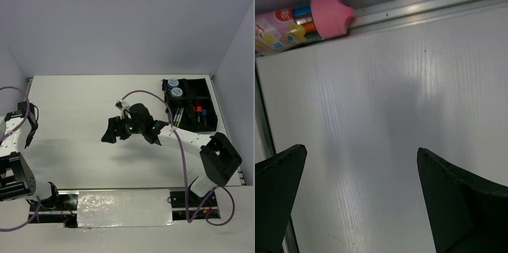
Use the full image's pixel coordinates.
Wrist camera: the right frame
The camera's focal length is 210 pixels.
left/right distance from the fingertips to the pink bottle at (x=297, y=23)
2.9in to the left
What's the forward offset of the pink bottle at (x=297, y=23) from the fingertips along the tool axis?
5.8in
